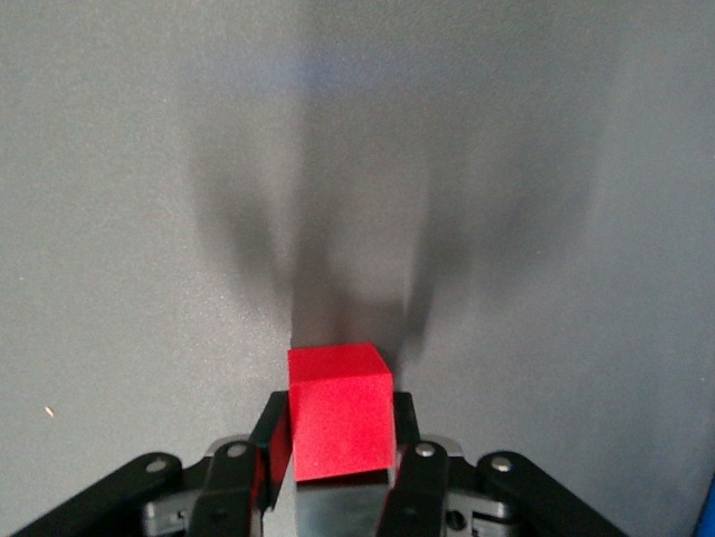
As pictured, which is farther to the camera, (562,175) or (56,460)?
(56,460)

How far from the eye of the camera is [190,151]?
144 millimetres

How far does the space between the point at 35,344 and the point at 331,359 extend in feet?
0.368

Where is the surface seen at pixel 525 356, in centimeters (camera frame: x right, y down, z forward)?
(7.0, 3.7, 18.4)

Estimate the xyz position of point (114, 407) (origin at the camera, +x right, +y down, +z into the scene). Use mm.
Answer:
(-100, 56, 175)

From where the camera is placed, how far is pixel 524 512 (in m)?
0.092

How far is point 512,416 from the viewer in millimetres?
194

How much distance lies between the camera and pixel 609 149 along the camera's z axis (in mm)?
156

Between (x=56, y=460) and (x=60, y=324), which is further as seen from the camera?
(x=56, y=460)

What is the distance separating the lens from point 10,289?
153mm

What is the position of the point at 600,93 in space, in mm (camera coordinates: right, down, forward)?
(83, -61, 149)

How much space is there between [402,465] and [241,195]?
0.101 m

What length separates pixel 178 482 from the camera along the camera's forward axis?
0.109m

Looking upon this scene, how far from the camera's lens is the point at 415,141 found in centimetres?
14.9

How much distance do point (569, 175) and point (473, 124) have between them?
0.042m

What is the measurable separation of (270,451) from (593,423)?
15.5 centimetres

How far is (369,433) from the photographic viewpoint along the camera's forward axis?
146 mm

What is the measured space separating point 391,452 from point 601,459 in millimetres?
126

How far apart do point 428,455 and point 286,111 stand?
0.113 meters

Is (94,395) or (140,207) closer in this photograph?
(140,207)

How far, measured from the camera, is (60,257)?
5.96 inches
